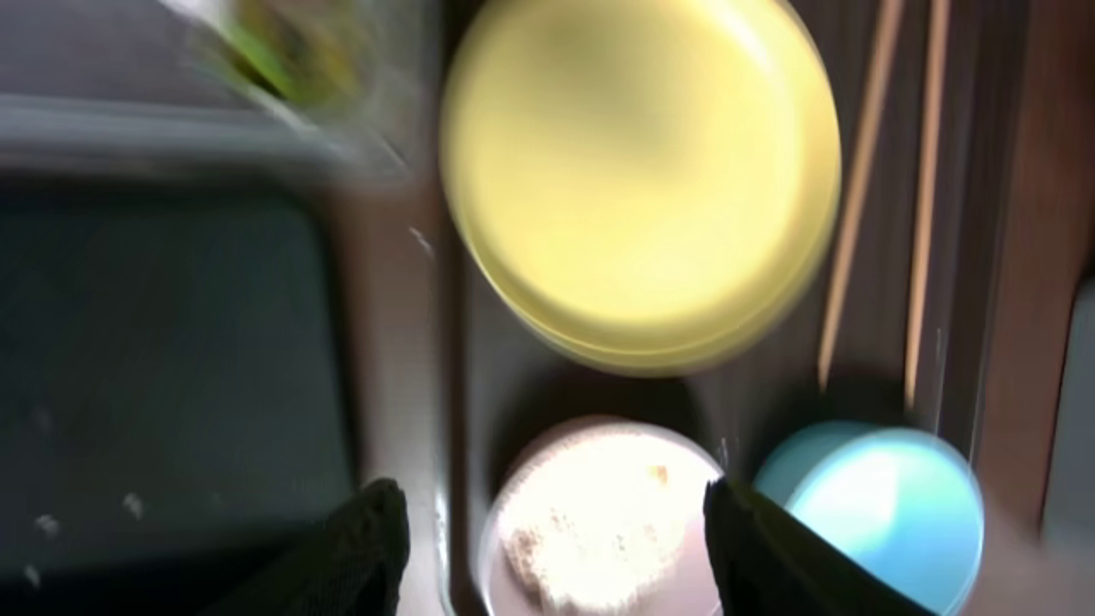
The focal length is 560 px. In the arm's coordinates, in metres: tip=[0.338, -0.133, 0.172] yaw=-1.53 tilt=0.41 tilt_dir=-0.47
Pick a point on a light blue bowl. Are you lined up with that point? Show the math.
Light blue bowl: at (876, 485)
Spot straight below the gripper: (473, 343)
Offset right in the image ~ 0.227 m
Offset up in the image ~ -0.086 m
Image right, in the arm's axes = (cos(yaw), sin(yaw)) = (cos(-1.53), sin(-1.53)) = (0.041, -0.999)
Image up, in the arm's axes = (-sin(yaw), cos(yaw)) = (0.999, 0.041)
Move = offset right * image right + offset up * image up = 0.227 * (0.041, -0.999) + (-0.086) * (0.999, 0.041) = (-0.077, -0.230) m
Goal = tip + move = (0.338, -0.133) + (-0.077, -0.230) = (0.261, -0.363) m
Distance to move = sqrt((-0.077)**2 + (-0.230)**2) = 0.243 m
Lined up (within 0.02 m)? 0.243 >= 0.02, so no
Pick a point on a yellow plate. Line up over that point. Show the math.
Yellow plate: at (640, 137)
Spot straight below the gripper: (473, 343)
Offset right in the image ~ 0.079 m
Offset up in the image ~ 0.098 m
Image right, in the arm's axes = (cos(yaw), sin(yaw)) = (cos(-1.53), sin(-1.53)) = (0.041, -0.999)
Image up, in the arm's axes = (-sin(yaw), cos(yaw)) = (0.999, 0.041)
Move = offset right * image right + offset up * image up = 0.079 * (0.041, -0.999) + 0.098 * (0.999, 0.041) = (0.101, -0.075) m
Goal = tip + move = (0.338, -0.133) + (0.101, -0.075) = (0.439, -0.208) m
Distance to move = sqrt(0.101**2 + (-0.075)**2) = 0.126 m
Lined up before moving (within 0.02 m)? 0.126 >= 0.02, so no
